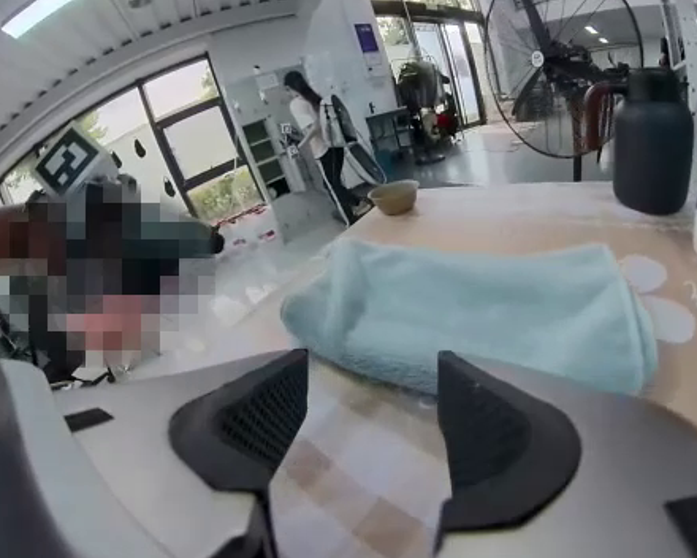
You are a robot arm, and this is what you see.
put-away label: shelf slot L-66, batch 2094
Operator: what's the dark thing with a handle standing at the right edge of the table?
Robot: it's a dark jug or pitcher with a brownish handle.
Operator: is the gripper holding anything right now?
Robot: no, nothing between the jaws
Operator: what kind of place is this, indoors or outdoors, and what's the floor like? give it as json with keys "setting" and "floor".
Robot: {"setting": "indoors", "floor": "smooth and light grey"}
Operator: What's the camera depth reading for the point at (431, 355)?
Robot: ~0.18 meters
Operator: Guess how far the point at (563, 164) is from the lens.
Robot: ~1.44 meters
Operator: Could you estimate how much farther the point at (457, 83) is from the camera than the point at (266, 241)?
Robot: ~0.66 meters
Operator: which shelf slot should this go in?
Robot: it should go in shelf slot L-66.
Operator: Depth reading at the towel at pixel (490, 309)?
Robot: ~0.19 meters
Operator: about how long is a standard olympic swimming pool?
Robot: an olympic swimming pool is 50 metres long.
